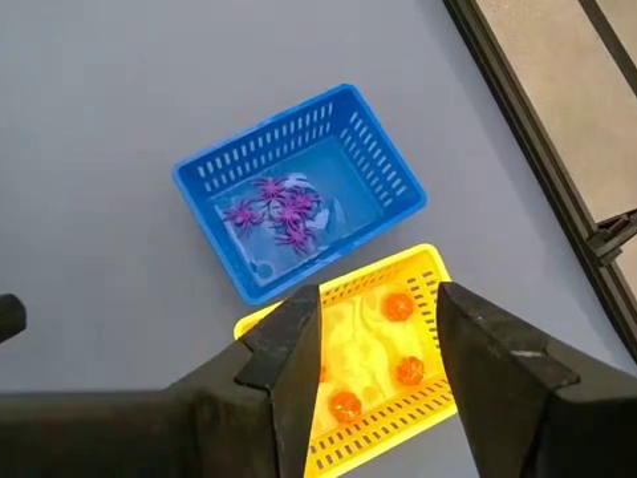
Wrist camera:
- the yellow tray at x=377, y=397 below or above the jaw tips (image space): below
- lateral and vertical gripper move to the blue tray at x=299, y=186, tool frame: 0.04 meters left and 0.03 meters down
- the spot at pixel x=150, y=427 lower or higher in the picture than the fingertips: lower
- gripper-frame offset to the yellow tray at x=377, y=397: 0.02 meters right, 0.18 meters down and 0.17 meters forward
